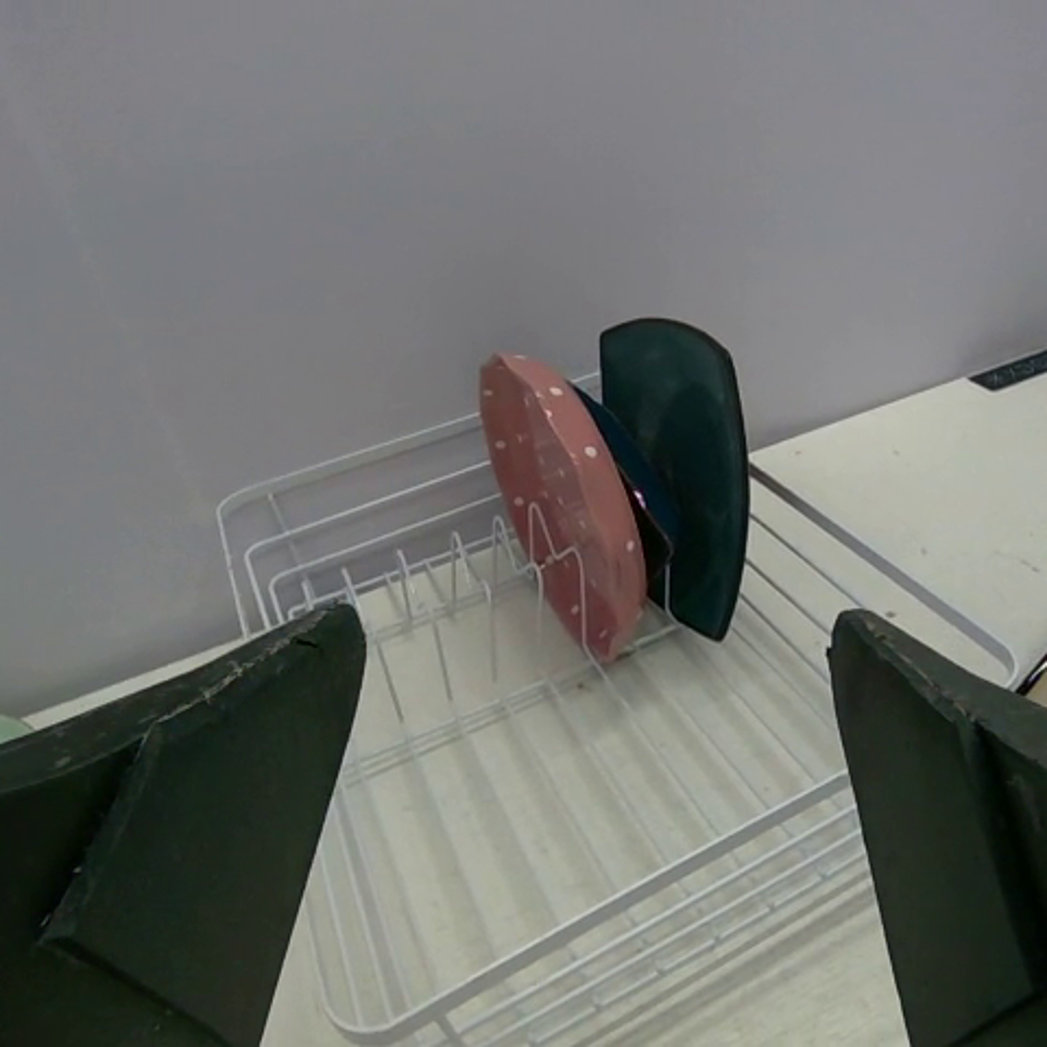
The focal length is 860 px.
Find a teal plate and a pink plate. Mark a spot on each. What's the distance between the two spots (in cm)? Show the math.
Teal plate: pixel (670, 391), depth ≈ 50.5 cm
Pink plate: pixel (559, 478), depth ≈ 46.9 cm
Offset in the image plane ≈ 8.3 cm
Depth offset = 50.5 − 46.9 = 3.6 cm
Straight-line distance = √(offset in the image plane² + depth offset²) = √(8.3² + 3.6²) = 9.0 cm
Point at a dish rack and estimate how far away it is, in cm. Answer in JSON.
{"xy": [563, 834], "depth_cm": 45.3}
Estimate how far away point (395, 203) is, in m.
0.519
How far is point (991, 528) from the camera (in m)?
0.624
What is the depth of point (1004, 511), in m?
0.637
